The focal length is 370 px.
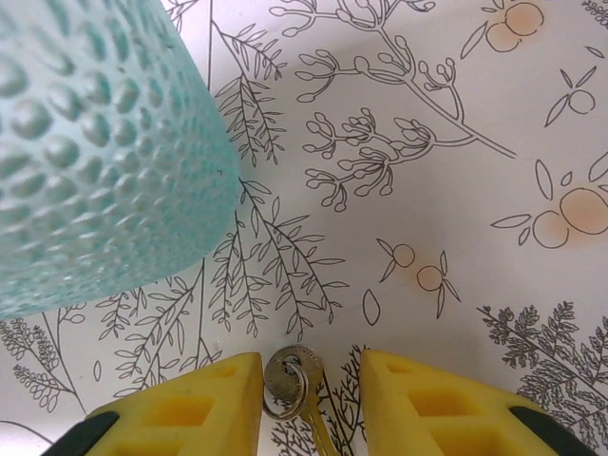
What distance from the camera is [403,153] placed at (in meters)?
0.106

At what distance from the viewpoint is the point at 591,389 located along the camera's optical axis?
89mm

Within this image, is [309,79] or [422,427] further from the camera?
[309,79]

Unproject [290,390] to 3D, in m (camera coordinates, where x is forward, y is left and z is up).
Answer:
(0.101, 0.005, -0.044)

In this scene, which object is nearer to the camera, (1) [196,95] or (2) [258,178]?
(1) [196,95]

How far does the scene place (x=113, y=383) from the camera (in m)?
0.110

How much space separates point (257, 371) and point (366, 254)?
0.042m

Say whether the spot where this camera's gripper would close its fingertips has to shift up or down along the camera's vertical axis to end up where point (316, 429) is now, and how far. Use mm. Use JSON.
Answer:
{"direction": "down", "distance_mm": 18}

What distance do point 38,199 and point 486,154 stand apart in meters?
0.102

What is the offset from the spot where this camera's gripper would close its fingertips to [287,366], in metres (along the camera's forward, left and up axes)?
(0.009, 0.007, -0.002)

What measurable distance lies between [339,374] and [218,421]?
0.150 ft

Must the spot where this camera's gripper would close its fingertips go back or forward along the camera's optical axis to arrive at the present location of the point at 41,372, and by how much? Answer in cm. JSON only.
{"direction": "forward", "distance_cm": 2.1}

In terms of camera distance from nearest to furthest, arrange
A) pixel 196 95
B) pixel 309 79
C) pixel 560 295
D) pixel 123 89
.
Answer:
pixel 123 89 < pixel 196 95 < pixel 560 295 < pixel 309 79

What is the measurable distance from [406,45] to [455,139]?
33mm

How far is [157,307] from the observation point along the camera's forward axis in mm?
111

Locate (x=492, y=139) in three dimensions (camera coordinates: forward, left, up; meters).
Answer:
(0.102, -0.052, 0.025)

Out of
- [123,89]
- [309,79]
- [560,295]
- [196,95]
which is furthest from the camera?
[309,79]

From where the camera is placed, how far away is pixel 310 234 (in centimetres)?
10.7

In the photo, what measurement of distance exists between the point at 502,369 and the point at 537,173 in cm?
5.2

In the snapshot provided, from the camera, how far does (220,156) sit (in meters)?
0.085

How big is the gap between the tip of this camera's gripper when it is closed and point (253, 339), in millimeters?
20

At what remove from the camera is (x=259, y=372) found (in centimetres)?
8.9

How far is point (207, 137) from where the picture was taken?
0.240 feet

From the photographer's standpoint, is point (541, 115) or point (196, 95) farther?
point (541, 115)

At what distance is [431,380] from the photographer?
7.3 cm

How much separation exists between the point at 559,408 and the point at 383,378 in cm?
5.1

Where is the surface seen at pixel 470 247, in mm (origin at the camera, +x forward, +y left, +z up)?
(99, -44, -5)
